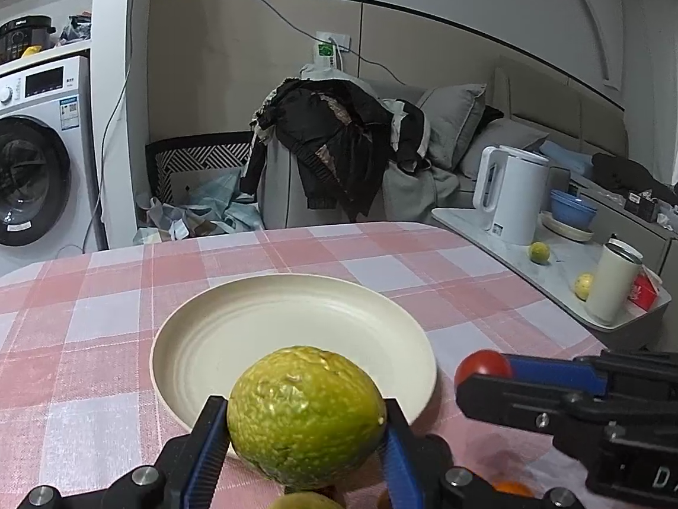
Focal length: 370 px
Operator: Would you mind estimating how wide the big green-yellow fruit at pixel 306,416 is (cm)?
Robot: Somewhere near 5 cm.
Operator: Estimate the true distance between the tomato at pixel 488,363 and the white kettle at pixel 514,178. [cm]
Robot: Best guess: 74 cm.
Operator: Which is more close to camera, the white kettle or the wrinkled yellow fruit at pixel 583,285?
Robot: The wrinkled yellow fruit is closer to the camera.
